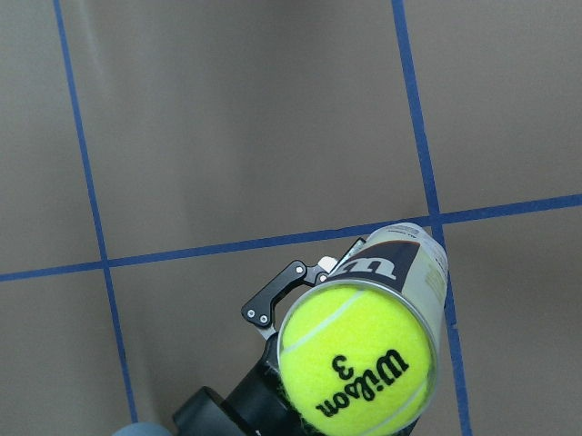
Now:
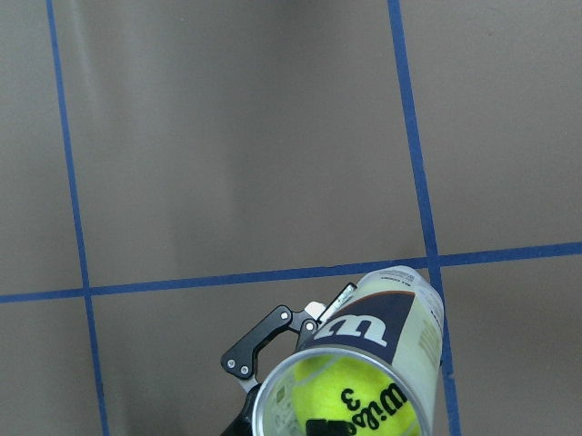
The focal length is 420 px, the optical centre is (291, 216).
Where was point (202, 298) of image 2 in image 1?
[216, 265]
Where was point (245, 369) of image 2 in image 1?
[264, 318]
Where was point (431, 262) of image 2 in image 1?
[433, 220]
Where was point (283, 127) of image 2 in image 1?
[288, 97]
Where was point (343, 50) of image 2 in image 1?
[344, 19]
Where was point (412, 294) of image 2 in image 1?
[417, 244]
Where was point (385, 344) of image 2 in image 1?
[394, 278]
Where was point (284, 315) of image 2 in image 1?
[299, 269]
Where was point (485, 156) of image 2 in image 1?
[483, 117]
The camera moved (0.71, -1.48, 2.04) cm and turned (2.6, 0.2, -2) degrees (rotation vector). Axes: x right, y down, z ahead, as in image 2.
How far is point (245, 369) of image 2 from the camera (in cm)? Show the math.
In image 1: (264, 318)
Lens distortion: small
With the camera's turn undone = (264, 318) rotated by (-2.6, -0.2, 2) degrees = (258, 337)
Parallax in y = 337 - 369 = -32 px
Pixels from centre = 337 - 216 = 121 px
Depth = (focal length * move down - pixels from centre * move ahead) / parallax = (420 * (-1.48) - 121 * 2.04) / (-32) = (-621.6 - 246.84) / (-32) = -868.44 / (-32) = 27.1 cm
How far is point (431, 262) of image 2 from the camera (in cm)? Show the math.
In image 1: (433, 220)
Lens distortion: small
With the camera's turn undone = (433, 220) rotated by (-2.6, -0.2, 2) degrees = (431, 244)
Parallax in y = 244 - 262 = -18 px
Pixels from centre = 244 - 216 = 28 px
Depth = (focal length * move down - pixels from centre * move ahead) / parallax = (420 * (-1.48) - 28 * 2.04) / (-18) = (-621.6 - 57.12) / (-18) = -678.72 / (-18) = 37.7 cm
